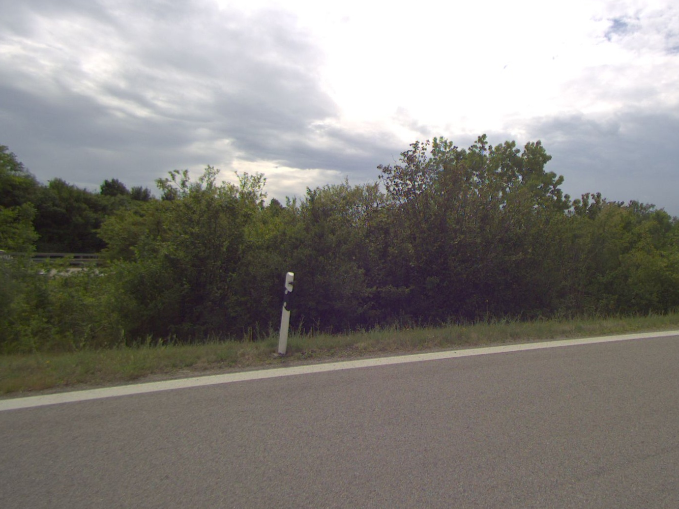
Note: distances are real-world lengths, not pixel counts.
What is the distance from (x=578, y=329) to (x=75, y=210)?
63704 mm

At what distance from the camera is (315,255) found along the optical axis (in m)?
11.2

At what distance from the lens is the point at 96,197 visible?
64587 mm

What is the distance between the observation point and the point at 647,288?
15863mm

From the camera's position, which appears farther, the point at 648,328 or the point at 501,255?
the point at 501,255

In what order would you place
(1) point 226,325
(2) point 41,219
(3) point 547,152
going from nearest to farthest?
(1) point 226,325, (3) point 547,152, (2) point 41,219

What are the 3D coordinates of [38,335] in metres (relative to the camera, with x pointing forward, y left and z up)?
(11.53, 6.68, -1.74)

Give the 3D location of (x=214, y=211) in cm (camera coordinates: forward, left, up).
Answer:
(1364, 339, 114)

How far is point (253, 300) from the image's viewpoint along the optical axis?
11.9 m

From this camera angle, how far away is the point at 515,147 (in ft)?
72.8

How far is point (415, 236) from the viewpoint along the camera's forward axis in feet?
41.6

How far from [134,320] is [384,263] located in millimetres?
6042

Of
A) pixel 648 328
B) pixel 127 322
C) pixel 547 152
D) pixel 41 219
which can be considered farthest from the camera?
pixel 41 219

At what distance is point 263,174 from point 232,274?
15.7 ft

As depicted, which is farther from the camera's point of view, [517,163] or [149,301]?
[517,163]

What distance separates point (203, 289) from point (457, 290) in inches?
268

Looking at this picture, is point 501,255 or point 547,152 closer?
point 501,255

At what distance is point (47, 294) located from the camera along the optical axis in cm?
1261

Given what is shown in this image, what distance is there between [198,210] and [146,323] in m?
3.01

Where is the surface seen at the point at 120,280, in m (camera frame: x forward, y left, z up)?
(11.73, 5.04, -0.58)

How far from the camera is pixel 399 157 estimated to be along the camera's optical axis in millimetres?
13429

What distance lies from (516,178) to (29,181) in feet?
180

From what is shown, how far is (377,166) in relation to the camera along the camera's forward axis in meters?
13.7
